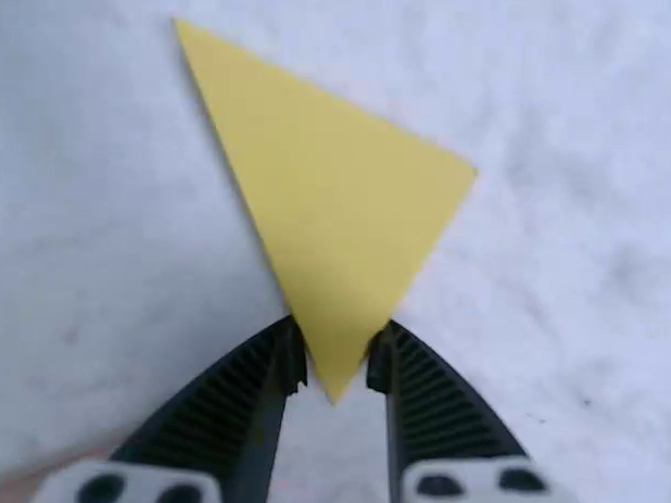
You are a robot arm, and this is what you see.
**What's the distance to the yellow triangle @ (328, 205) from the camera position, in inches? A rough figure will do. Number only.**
4

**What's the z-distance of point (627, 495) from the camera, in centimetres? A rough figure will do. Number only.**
13

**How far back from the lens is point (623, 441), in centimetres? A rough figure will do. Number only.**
12

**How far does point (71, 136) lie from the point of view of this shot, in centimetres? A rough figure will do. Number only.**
11

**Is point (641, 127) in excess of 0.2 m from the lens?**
No

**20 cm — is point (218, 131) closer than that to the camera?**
Yes

